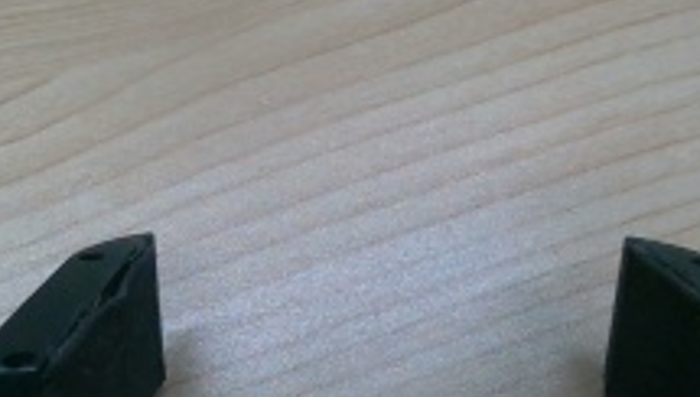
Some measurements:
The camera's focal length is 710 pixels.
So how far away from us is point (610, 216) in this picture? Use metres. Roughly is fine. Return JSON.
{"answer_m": 0.12}
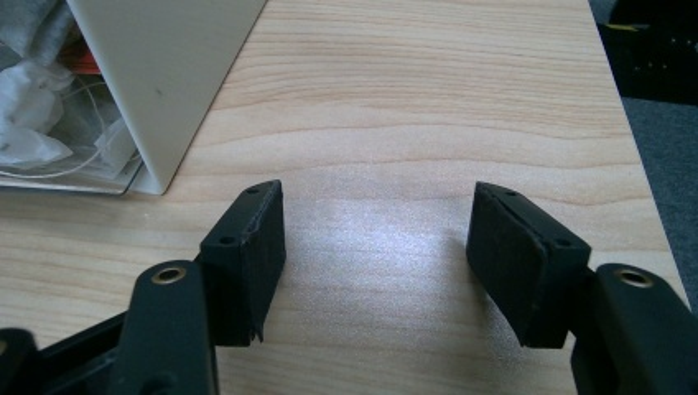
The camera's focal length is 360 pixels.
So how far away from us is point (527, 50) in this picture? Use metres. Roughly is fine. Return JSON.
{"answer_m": 0.15}
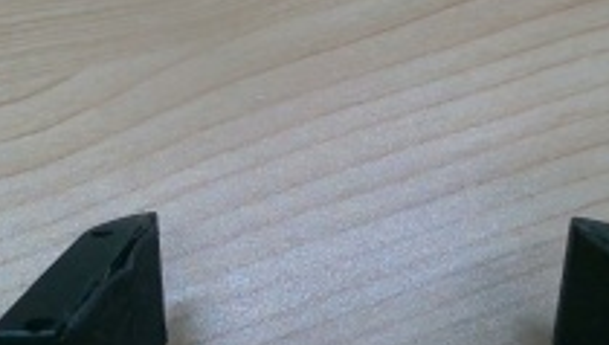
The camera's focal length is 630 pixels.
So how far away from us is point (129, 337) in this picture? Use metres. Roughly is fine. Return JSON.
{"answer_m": 0.08}
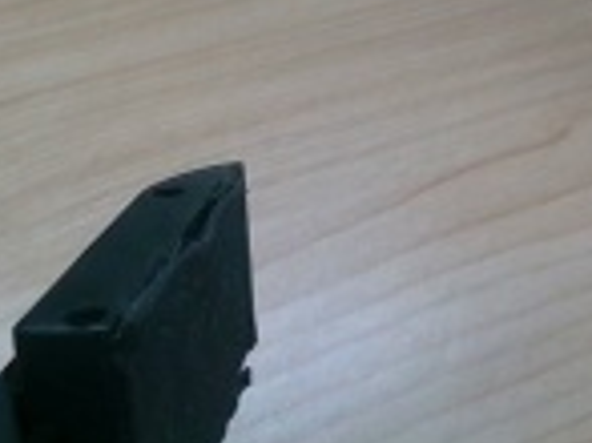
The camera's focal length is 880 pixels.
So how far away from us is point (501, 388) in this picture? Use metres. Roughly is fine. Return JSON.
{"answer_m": 0.17}
